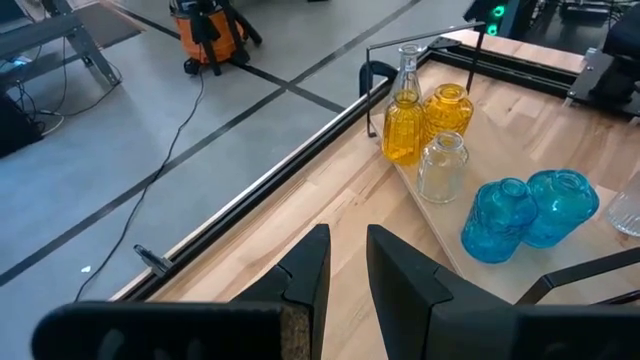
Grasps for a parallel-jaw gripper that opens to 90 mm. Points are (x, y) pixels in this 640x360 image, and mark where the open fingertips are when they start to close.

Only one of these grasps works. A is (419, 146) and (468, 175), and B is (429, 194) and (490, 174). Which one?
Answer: A

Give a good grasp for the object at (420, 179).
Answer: [[413, 154], [475, 166]]

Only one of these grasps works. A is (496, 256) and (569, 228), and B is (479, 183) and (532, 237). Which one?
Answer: B

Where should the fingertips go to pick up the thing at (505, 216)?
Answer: [[470, 190], [535, 235]]

